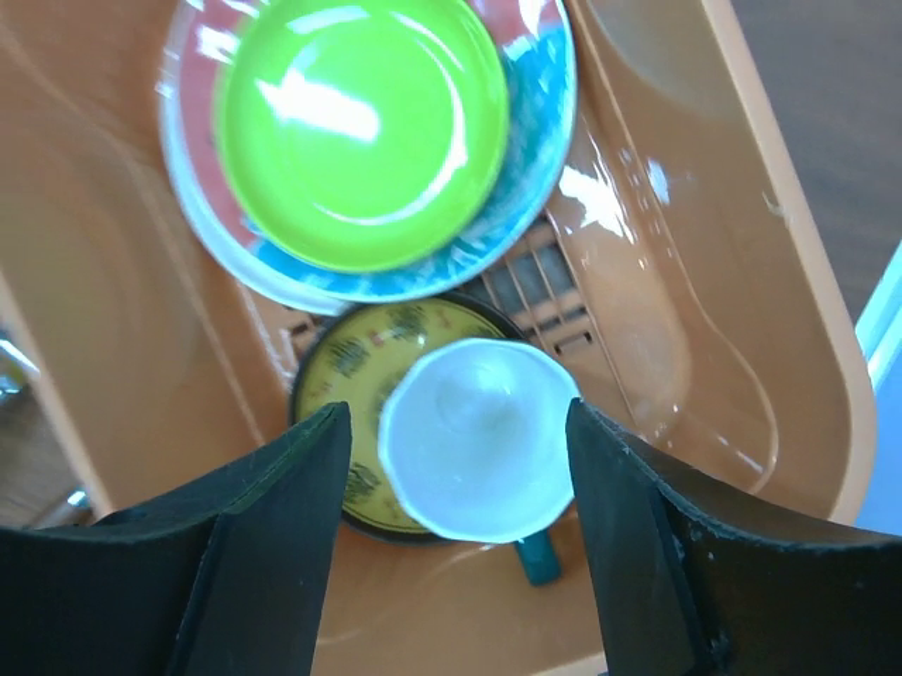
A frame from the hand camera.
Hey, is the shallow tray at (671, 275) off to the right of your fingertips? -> Yes.
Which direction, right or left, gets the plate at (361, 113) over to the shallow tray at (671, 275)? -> Right.
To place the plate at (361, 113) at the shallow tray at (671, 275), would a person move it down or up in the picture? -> Down.
